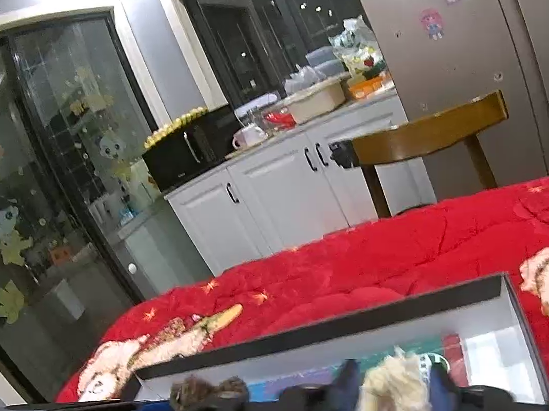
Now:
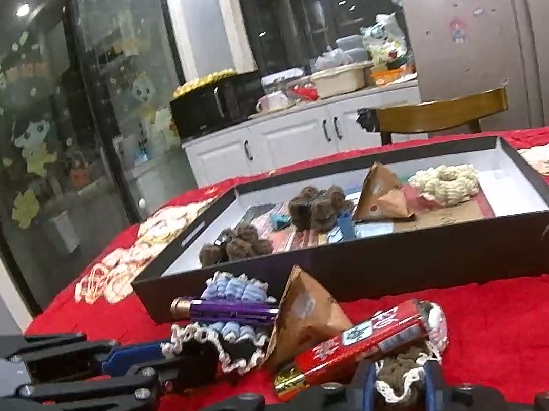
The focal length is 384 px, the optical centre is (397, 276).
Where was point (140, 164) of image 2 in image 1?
[126, 223]
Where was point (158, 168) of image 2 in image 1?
[145, 224]
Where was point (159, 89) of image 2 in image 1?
[130, 142]
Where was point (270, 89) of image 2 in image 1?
[245, 122]
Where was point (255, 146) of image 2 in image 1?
[238, 187]
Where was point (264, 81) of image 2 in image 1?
[237, 113]
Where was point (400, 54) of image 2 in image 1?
[377, 60]
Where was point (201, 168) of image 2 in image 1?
[188, 218]
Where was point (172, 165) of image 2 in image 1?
[159, 218]
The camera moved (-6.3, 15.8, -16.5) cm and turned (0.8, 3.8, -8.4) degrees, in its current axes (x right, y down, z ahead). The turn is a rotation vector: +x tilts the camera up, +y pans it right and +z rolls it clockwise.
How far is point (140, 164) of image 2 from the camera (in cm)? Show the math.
Same point in image 1: (126, 223)
Lens distortion: too large to triangulate
Depth ≈ 161.8 cm
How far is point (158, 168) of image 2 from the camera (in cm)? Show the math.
Same point in image 1: (145, 224)
Lens distortion: too large to triangulate
Depth ≈ 176.2 cm
